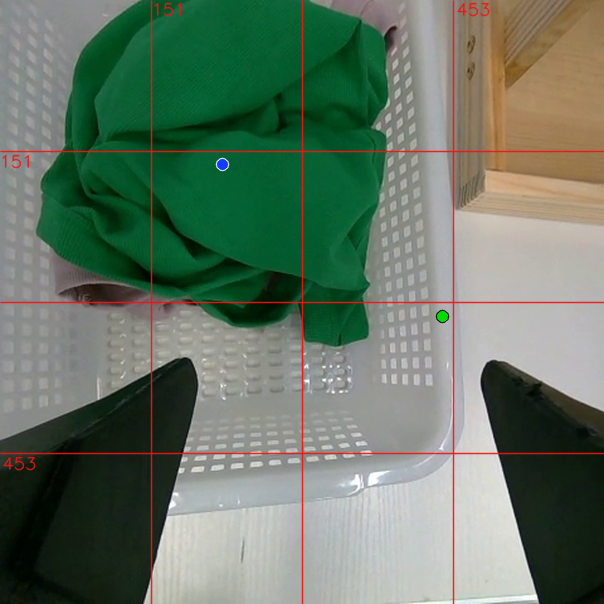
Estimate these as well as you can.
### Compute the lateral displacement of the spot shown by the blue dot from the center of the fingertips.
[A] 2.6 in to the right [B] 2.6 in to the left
B

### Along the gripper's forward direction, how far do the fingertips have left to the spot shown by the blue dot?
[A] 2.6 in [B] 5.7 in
B

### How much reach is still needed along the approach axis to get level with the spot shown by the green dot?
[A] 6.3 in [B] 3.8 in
B

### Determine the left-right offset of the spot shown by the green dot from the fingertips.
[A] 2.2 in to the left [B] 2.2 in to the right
B

